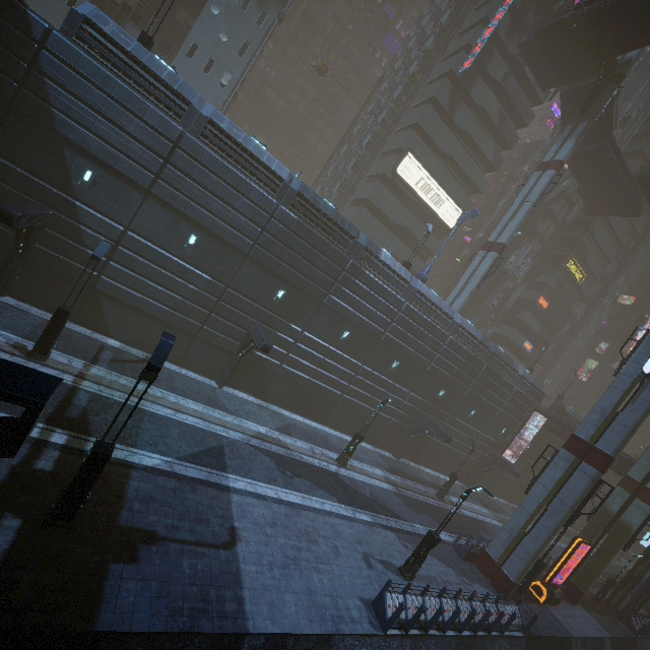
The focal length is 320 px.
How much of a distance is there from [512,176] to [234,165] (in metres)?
49.7

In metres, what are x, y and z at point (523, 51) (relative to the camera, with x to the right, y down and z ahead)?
(20.20, -27.84, 33.06)

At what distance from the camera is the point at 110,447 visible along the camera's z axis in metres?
8.39

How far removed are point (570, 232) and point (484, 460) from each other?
3486 centimetres

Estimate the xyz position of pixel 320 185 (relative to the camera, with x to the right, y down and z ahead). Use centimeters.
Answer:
(-58, -1781, 4144)

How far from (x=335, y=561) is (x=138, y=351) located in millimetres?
15241

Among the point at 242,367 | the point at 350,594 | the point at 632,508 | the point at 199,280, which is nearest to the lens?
the point at 350,594

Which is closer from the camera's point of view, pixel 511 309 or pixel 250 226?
pixel 250 226

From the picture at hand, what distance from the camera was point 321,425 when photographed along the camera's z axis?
86.2 feet

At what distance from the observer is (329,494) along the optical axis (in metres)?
17.7

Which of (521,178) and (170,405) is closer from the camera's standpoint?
(170,405)

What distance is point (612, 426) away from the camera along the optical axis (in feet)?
60.3

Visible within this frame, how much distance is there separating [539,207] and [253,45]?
39855mm

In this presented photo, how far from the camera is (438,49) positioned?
124 feet

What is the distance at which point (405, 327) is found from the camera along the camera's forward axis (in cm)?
2605

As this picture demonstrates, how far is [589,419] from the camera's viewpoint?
19.3 meters

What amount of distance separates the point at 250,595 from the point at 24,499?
687 centimetres

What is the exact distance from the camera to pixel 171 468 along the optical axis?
12.6m

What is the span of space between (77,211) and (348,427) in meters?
23.2

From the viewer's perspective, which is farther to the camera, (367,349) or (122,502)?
(367,349)

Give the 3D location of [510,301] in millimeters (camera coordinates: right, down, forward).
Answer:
(27072, -3486, 47469)

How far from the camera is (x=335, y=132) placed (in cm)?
5709

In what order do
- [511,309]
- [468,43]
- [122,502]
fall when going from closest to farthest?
1. [122,502]
2. [468,43]
3. [511,309]
